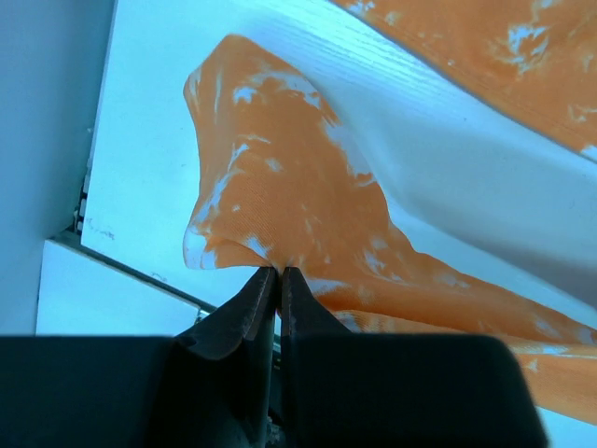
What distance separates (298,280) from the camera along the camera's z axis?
4.80 inches

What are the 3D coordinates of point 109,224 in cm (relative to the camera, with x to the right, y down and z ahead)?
(-19.4, -0.6, 38.1)

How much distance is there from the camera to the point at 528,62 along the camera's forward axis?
25.4 centimetres

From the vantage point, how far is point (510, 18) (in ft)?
0.80

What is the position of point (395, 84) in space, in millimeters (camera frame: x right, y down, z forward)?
(79, -114, 283)

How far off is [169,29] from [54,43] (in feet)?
0.30

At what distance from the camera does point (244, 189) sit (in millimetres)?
169

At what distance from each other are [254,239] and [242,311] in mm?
61

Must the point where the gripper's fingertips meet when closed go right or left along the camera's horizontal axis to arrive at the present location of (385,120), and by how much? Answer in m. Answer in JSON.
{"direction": "right", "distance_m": 0.079}

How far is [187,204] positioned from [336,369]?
1.126 ft

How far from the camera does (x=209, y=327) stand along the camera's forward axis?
0.08 m

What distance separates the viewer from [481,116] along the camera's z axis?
0.28m

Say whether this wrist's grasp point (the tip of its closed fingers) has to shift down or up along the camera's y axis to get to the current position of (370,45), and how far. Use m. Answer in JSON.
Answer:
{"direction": "up", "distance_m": 0.158}

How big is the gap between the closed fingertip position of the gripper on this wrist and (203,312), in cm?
27.5

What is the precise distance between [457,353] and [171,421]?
0.087 feet

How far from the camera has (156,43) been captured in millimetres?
305

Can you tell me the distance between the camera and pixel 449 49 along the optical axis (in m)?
0.26

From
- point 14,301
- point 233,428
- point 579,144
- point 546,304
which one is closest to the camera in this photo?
point 233,428

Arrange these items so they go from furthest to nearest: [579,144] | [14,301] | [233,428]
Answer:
[14,301]
[579,144]
[233,428]

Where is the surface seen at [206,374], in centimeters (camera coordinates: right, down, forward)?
(-1.1, 1.7, 4.4)

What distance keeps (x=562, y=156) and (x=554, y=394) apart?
19.4cm

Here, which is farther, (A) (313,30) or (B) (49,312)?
(B) (49,312)

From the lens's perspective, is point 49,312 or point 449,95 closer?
point 449,95

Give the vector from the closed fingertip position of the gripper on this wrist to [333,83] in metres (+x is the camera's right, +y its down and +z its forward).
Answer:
(0.037, -0.135, 0.142)

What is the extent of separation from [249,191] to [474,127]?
20.8 centimetres

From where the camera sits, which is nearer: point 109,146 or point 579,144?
point 579,144

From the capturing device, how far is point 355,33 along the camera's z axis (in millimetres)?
275
